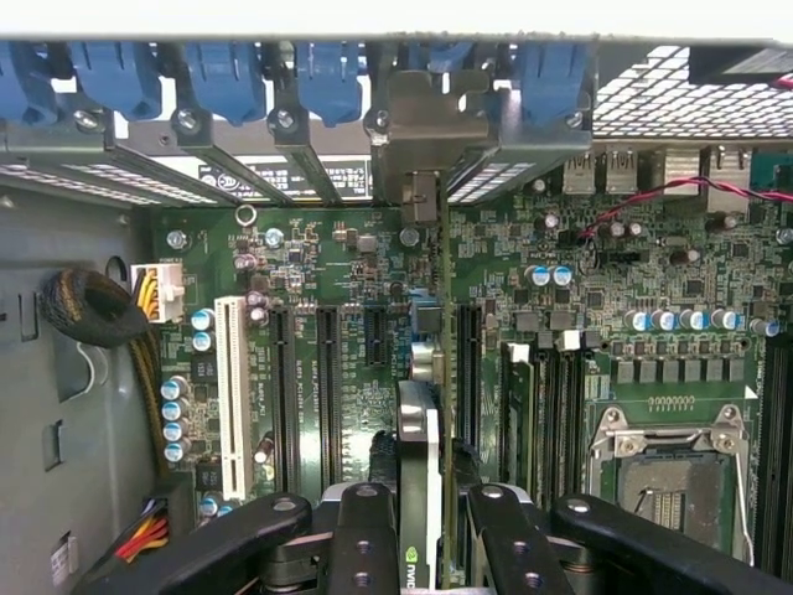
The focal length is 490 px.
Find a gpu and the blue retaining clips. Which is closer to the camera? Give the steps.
Gpu: pixel (419, 434), depth ≈ 13.1 cm
Blue retaining clips: pixel (328, 74), depth ≈ 8.9 cm
Compare the depths: 8.9 < 13.1
Closer to the camera: blue retaining clips
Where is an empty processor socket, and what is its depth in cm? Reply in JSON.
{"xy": [669, 484], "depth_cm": 22.5}
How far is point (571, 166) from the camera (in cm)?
19.8
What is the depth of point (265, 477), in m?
0.218
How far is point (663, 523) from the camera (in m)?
0.227
